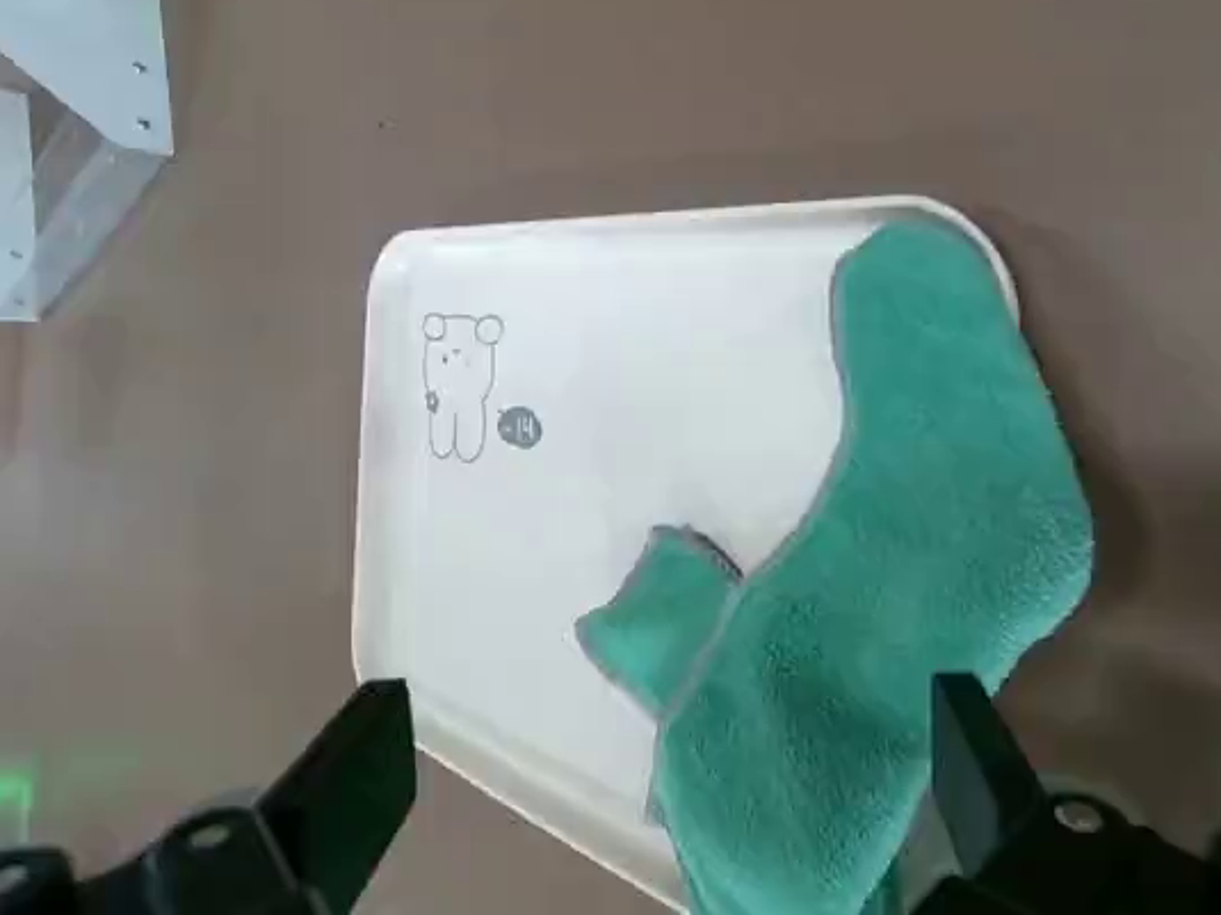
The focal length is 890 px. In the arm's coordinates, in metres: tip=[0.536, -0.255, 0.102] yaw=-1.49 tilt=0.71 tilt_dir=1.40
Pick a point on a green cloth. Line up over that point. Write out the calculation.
Green cloth: at (911, 571)
Going straight down, the gripper lands at: (885, 609)
Error right in the image ~ 0.007 m
Error up in the image ~ 0.009 m
Image right, in the arm's axes = (cos(yaw), sin(yaw)) = (cos(-1.49), sin(-1.49)) = (0.081, -0.997)
Image up, in the arm's axes = (-sin(yaw), cos(yaw)) = (0.997, 0.081)
Move = error right * image right + error up * image up = 0.007 * (0.081, -0.997) + 0.009 * (0.997, 0.081) = (0.010, -0.006) m
Target = tip + move = (0.536, -0.255) + (0.010, -0.006) = (0.546, -0.261) m
Length of the move = sqrt(0.010**2 + (-0.006)**2) = 0.012 m
Lined up before moving (within 0.02 m)? 0.012 < 0.02, so yes
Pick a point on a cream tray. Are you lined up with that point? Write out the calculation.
Cream tray: at (558, 484)
Going straight down, the gripper lands at: (885, 609)
Error right in the image ~ -0.158 m
Error up in the image ~ 0.020 m
Image right, in the arm's axes = (cos(yaw), sin(yaw)) = (cos(-1.49), sin(-1.49)) = (0.081, -0.997)
Image up, in the arm's axes = (-sin(yaw), cos(yaw)) = (0.997, 0.081)
Move = error right * image right + error up * image up = -0.158 * (0.081, -0.997) + 0.020 * (0.997, 0.081) = (0.007, 0.159) m
Target = tip + move = (0.536, -0.255) + (0.007, 0.159) = (0.543, -0.096) m
Length of the move = sqrt(0.007**2 + 0.159**2) = 0.159 m
Lined up (within 0.02 m)? 0.159 >= 0.02, so no
